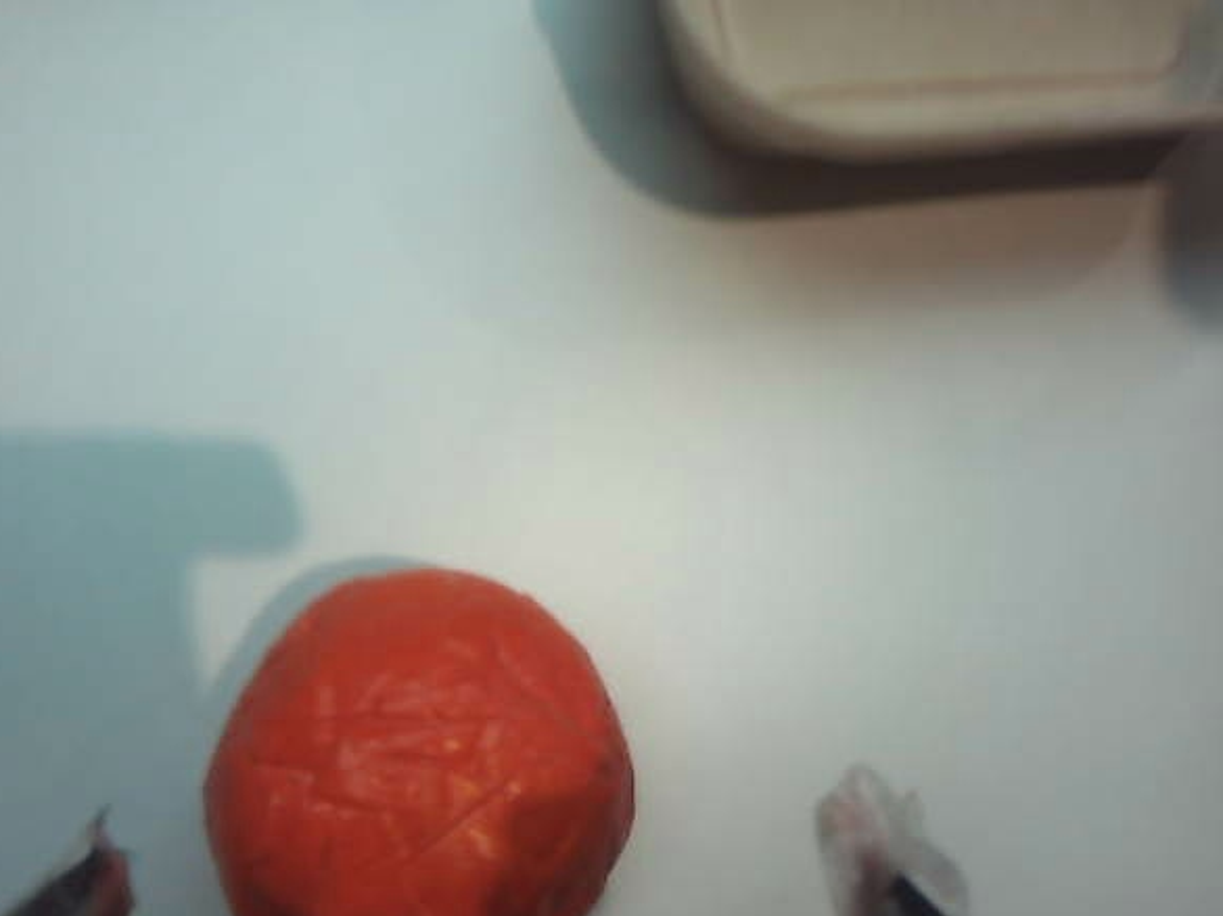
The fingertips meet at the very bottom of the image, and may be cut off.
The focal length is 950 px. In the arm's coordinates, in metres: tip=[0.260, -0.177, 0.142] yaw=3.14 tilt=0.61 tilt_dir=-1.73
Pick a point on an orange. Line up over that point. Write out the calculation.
Orange: pixel (423, 785)
Going straight down, the gripper lands at: (473, 795)
Error right in the picture ≈ -0.007 m
Error up in the picture ≈ 0.002 m
Picture right, in the arm's axes = (cos(yaw), sin(yaw)) = (cos(3.14), sin(3.14)) = (-1.000, 0.002)
Picture up, in the arm's axes = (-sin(yaw), cos(yaw)) = (-0.002, -1.000)
Move = error right · picture right + error up · picture up = -0.007 · (-1.000, 0.002) + 0.002 · (-0.002, -1.000) = (0.007, -0.002) m
Goal = tip + move = (0.260, -0.177) + (0.007, -0.002) = (0.267, -0.179) m
Length of the move = √(0.007² + (-0.002)²) = 0.007 m
Lined up before moving (within 0.02 m)? 0.007 < 0.02, so yes
